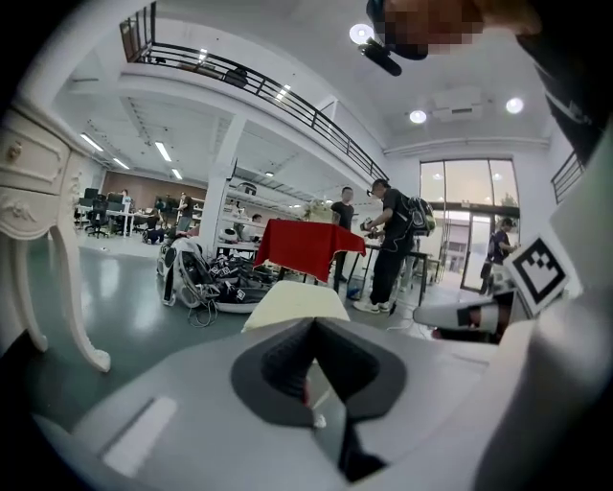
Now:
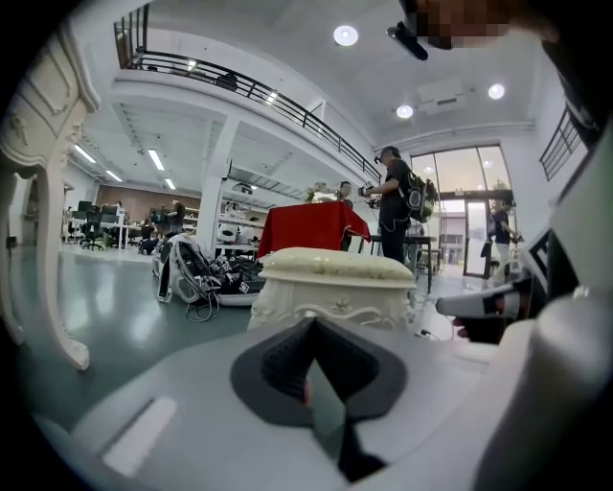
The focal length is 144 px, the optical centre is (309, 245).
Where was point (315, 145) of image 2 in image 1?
[322, 146]
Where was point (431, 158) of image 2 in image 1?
[441, 166]
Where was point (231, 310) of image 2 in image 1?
[228, 316]
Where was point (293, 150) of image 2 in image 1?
[300, 150]
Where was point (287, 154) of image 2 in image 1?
[294, 154]
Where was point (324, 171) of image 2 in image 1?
[329, 172]
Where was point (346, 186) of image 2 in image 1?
[347, 192]
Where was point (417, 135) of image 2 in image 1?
[428, 141]
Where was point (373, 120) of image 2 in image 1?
[384, 122]
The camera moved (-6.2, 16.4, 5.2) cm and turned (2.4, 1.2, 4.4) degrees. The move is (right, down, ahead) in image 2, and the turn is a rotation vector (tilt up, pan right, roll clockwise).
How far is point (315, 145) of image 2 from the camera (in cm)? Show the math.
In image 1: (322, 146)
Lens distortion: too large to triangulate
Depth by eye ≈ 269.9 cm
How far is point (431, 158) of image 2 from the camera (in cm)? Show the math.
In image 1: (441, 166)
Lens distortion: too large to triangulate
Depth by eye ≈ 390.3 cm
